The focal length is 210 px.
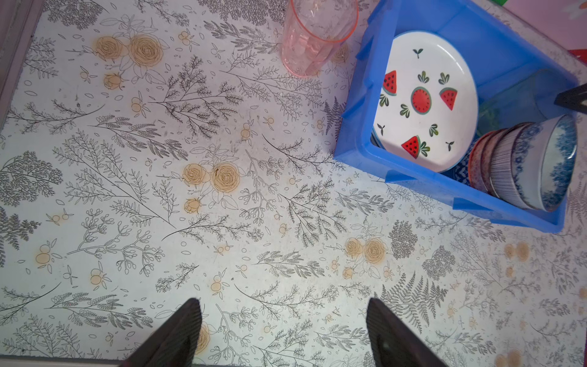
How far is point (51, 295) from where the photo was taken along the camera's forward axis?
23.6cm

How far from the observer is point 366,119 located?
0.23 meters

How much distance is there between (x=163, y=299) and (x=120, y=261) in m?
0.07

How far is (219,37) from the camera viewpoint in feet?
0.96

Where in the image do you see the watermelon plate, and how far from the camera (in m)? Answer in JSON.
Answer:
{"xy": [426, 98], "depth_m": 0.332}

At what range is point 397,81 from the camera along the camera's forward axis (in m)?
0.32

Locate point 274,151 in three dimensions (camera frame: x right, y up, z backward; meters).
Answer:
(-0.017, 0.057, -0.307)

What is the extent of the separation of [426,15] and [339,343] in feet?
1.58

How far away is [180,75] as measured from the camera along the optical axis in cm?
27.8

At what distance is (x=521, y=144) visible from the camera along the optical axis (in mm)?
267

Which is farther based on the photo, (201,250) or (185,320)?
(201,250)

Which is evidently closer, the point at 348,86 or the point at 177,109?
the point at 177,109

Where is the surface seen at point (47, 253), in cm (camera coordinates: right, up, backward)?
(-27.5, -6.5, -23.7)

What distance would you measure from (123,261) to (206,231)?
0.10 m

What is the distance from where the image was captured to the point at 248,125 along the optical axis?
0.979 ft

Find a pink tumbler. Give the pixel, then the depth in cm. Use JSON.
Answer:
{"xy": [317, 41], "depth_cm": 23.2}

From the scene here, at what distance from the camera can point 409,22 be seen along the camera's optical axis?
31.6 centimetres

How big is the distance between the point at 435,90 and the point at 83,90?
501mm
